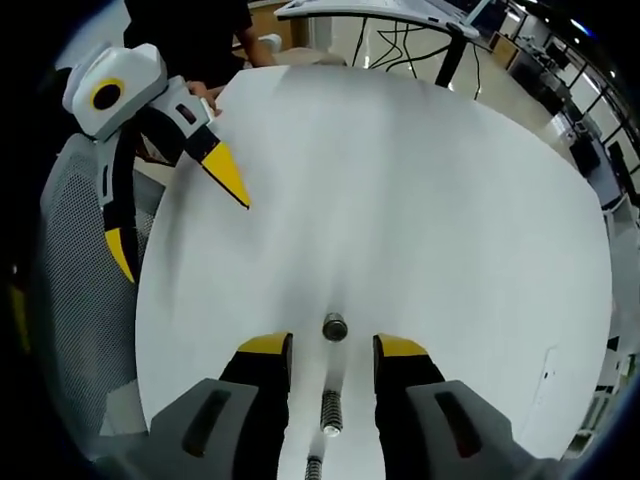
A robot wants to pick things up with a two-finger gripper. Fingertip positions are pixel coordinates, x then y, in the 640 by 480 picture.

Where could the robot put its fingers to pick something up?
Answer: [[310, 330], [357, 320]]

